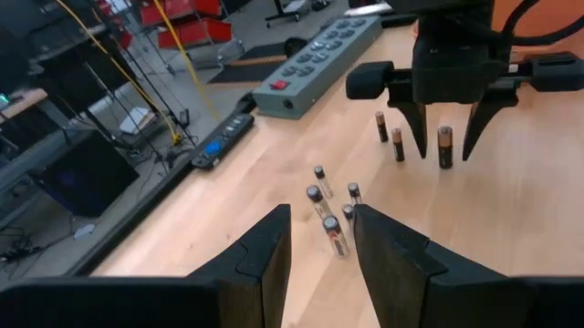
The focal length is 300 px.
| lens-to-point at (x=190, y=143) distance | 322.5cm |
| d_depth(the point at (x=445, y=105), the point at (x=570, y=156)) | 13.3cm |
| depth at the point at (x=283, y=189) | 39.6cm |
